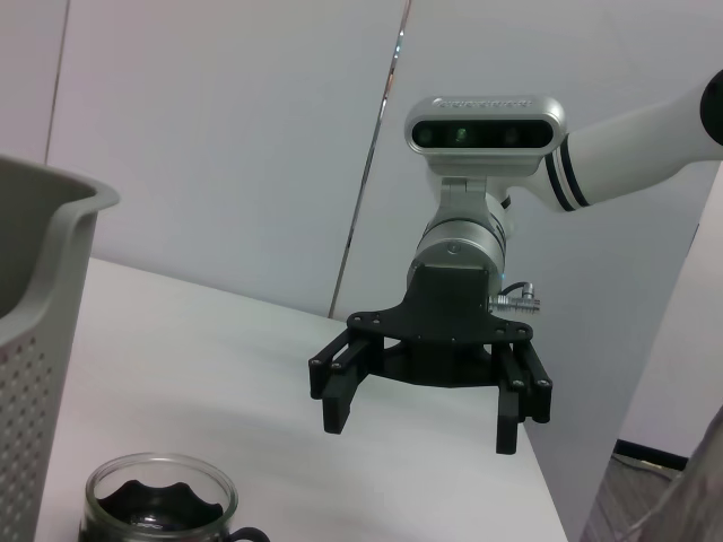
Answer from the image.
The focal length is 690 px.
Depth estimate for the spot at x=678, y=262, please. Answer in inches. ~33.0 in
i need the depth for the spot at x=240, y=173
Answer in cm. ~84.6 cm
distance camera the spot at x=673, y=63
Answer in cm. ~78.7 cm
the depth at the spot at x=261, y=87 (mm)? ~823 mm
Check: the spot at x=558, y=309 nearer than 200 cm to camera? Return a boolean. true
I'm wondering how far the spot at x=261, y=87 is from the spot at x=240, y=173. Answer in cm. ~10.6 cm
